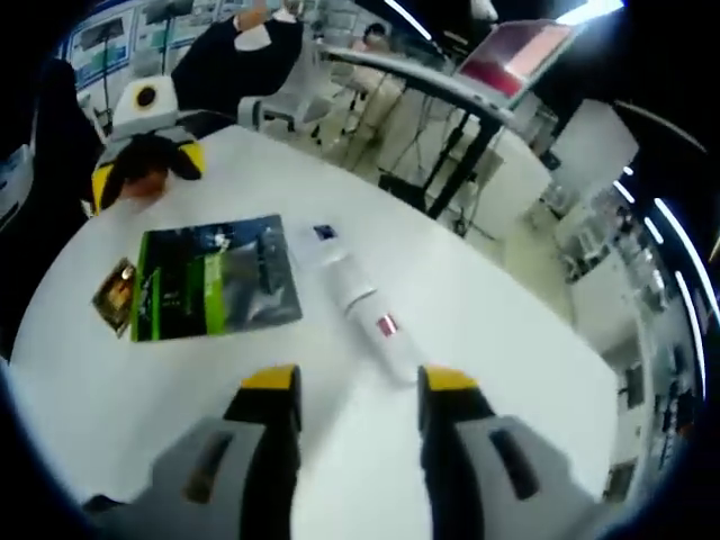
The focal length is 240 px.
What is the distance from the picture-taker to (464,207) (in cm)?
171.7

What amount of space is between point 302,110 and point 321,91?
22.1 cm

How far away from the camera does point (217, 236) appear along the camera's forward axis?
0.20 m

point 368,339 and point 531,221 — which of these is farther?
point 531,221

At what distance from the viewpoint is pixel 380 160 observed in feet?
5.70

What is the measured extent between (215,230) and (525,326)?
410 millimetres

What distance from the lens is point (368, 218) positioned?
283 mm

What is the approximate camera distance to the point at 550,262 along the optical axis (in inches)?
81.21

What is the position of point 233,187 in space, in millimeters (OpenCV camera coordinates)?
(-153, -96, 248)

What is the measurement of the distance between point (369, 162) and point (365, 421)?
6.300 feet

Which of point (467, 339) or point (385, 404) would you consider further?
point (467, 339)

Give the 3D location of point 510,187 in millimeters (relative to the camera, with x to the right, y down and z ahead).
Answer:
(1108, -577, 1405)

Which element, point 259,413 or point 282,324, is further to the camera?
point 282,324

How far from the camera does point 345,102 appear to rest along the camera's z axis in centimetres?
205.4

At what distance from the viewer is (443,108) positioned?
122.4 centimetres

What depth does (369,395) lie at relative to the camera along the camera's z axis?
0.554 ft

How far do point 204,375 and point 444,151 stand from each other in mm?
1468
